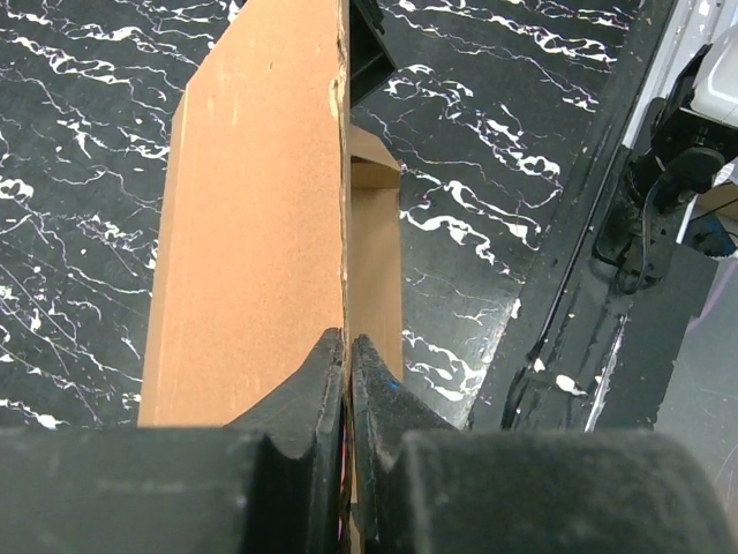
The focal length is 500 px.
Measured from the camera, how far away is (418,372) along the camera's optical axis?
468 millimetres

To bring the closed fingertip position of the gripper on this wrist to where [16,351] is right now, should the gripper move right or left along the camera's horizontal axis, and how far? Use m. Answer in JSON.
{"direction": "left", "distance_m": 0.335}

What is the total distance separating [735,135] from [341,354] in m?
0.410

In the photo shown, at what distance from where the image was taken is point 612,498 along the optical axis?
31 mm

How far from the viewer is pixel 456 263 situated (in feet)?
1.636

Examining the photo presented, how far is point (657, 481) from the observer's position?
3.2cm

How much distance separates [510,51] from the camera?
22.37 inches

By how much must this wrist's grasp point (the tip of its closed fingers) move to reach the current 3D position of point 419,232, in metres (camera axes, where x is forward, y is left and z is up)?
(0.358, -0.057, 0.064)

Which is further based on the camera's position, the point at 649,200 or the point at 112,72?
the point at 112,72

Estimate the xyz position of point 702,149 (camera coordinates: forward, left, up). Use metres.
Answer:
(0.403, -0.267, 0.102)

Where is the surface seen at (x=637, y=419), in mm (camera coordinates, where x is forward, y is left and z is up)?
(456, -244, -130)

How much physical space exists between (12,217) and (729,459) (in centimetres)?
73.5

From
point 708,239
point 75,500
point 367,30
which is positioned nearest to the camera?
point 75,500

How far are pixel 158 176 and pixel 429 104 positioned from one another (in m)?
0.302

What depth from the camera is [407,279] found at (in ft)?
1.619

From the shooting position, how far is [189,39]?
56.9 cm

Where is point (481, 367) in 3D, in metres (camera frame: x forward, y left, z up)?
(0.471, -0.105, -0.085)

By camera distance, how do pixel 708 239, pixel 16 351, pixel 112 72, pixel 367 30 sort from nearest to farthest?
pixel 367 30
pixel 16 351
pixel 708 239
pixel 112 72

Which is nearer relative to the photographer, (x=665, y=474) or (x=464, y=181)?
(x=665, y=474)

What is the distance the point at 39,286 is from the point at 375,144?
362mm

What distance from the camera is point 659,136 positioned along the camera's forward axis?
0.427m

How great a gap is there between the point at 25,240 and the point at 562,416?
558 mm

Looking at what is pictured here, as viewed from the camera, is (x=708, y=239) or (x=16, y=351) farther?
(x=708, y=239)

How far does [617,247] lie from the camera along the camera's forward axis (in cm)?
50.0

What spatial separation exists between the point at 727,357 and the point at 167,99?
62.9 cm

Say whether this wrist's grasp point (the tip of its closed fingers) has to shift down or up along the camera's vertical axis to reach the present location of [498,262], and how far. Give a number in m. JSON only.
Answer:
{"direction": "up", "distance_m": 0.033}

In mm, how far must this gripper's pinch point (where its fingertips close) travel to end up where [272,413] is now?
66
